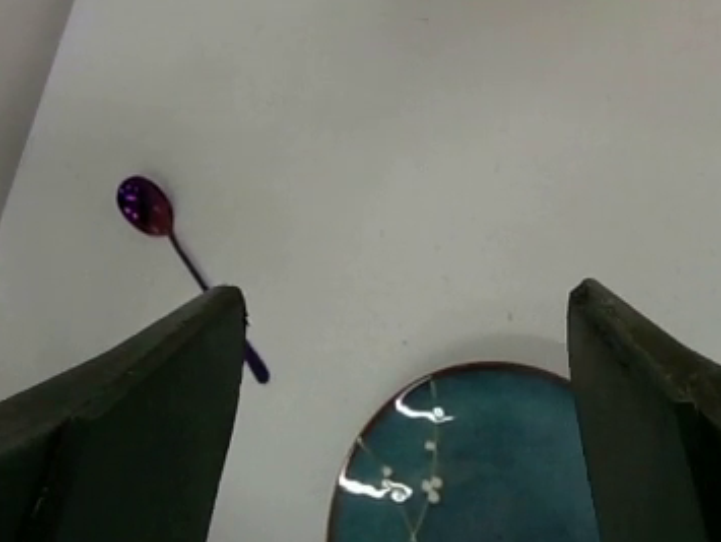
Input: Work out whether the spot at <114, 163> or the spot at <508, 289> is the more distant one.
Output: The spot at <114, 163>.
Input: the spot at <395, 457> further than 20 cm from cam
Reply YES or NO.
Output: YES.
Input: If I'm looking through this camera, how far away is the spot at <683, 139> (cm)?
Output: 41.7 cm.
Input: For the spot at <74, 108> and the spot at <208, 212>, whose distance to the camera is larger?
Output: The spot at <74, 108>.
Input: Can you tell how far the spot at <260, 248> is from the camera (cm)?
Output: 58.7 cm.
